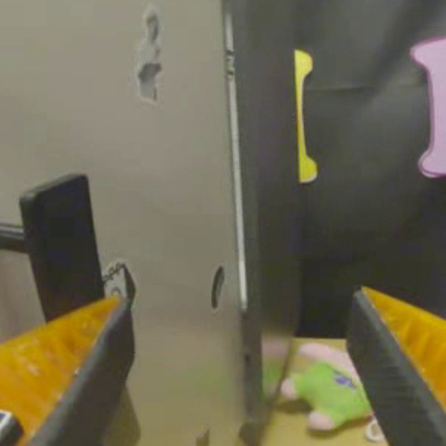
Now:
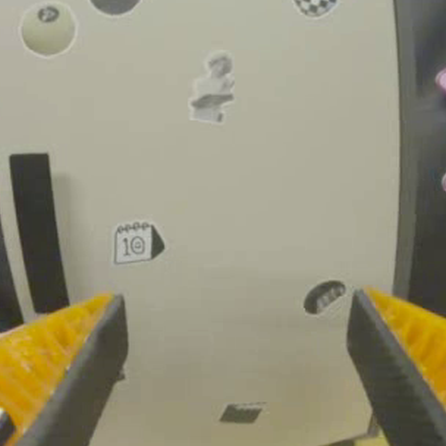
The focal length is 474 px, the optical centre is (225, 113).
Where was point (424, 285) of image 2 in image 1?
[404, 279]
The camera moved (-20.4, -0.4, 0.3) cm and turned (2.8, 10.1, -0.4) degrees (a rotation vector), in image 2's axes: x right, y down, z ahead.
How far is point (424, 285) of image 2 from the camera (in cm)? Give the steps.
Match in image 1: (404, 279)
Lens distortion: too large to triangulate
Depth ≈ 85.2 cm
